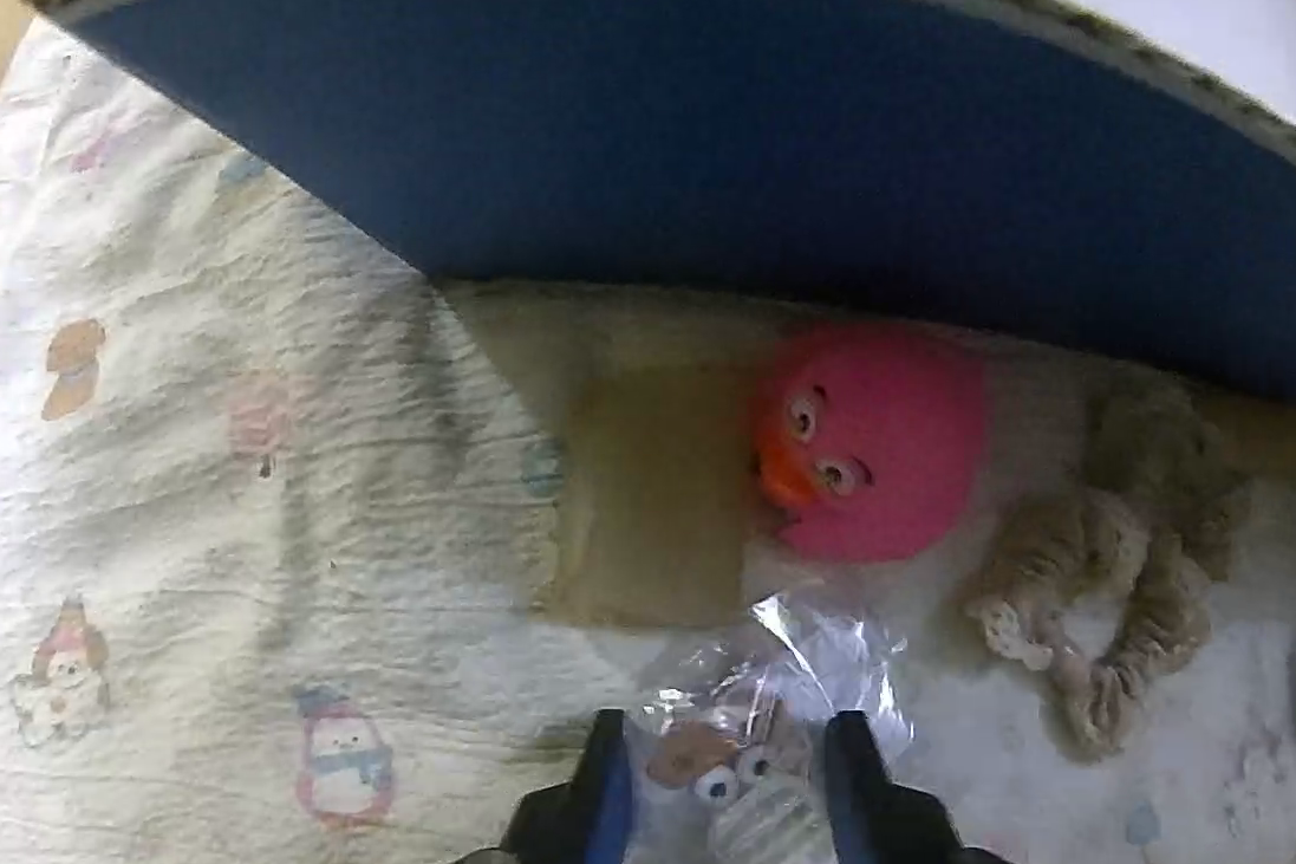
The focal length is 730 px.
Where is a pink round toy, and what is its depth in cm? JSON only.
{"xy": [871, 421], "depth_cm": 11.0}
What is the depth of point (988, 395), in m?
0.14
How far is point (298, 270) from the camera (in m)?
0.12
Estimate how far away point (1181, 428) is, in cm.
14.2
